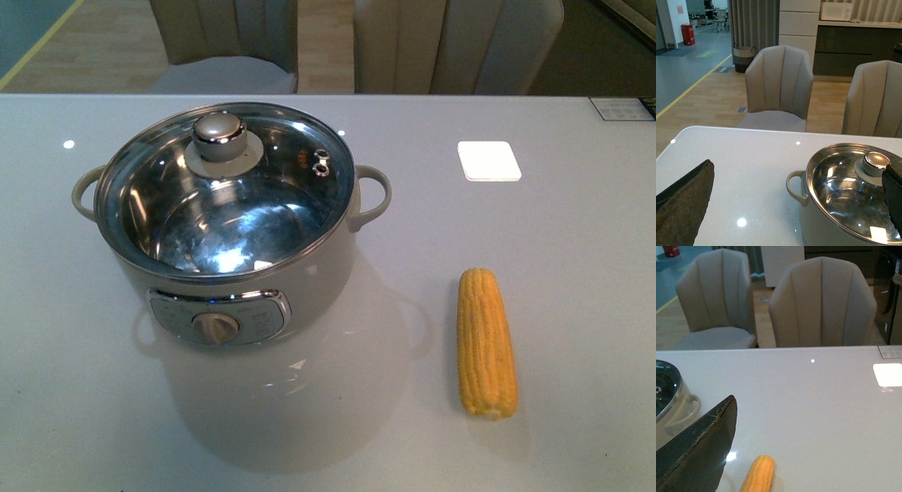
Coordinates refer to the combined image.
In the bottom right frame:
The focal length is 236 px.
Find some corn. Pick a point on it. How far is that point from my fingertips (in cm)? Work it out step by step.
Where the fingertips would meet: pixel (832, 405), depth ~ 10.0 cm
Corn: pixel (757, 473), depth ~ 38.3 cm
Forward = object depth - fingertip depth = 38.3 - 10.0 = 28.3 cm
Right of the fingertips ~ -10.0 cm
Down from the fingertips ~ 17.6 cm
Distance = sqrt(forward**2 + right**2 + down**2) = sqrt(28.3**2 + (-10.0)**2 + 17.6**2) = 34.8 cm
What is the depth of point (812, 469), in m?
0.44
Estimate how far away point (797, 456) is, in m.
0.47
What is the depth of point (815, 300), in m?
1.06
